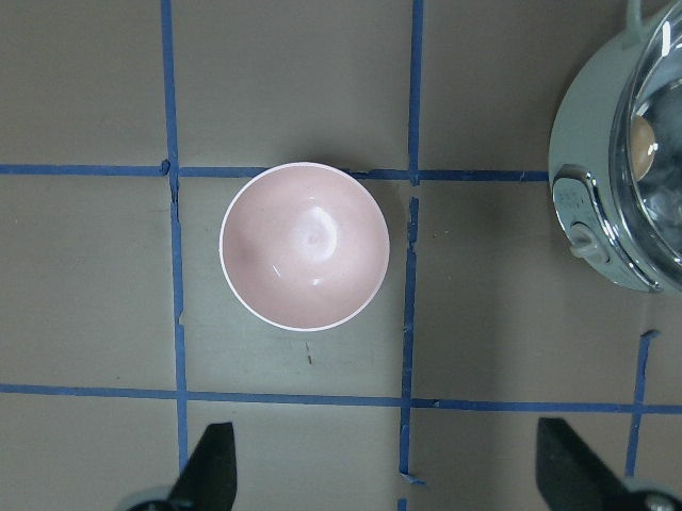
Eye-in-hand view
Ignoring sideways offset, the lid near (x=647, y=122) is ahead of the fingertips along the approach axis by 0.270 m.
Aiming the tool tip at the lid near (x=647, y=122) without moving forward requires 0.239 m right and 0.140 m up.
